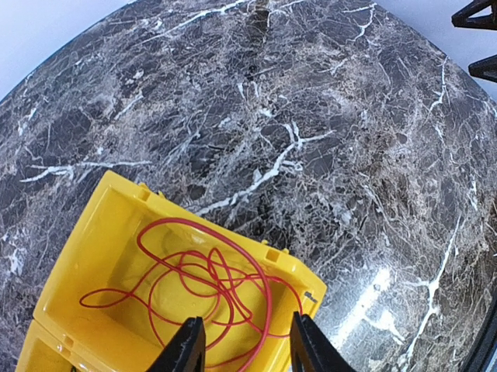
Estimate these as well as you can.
Along the viewing direction, how far away is the yellow bin at 109,339, in inches?
=> 6.2 inches
How far is the yellow bin at 109,339 laterally from where the fingertips are, in inches?
=> Left 3.9 inches
How much up or down, in end-effector terms, separates the jaws' aim from the yellow bin at 109,339, in inches?
=> Down 3.1 inches
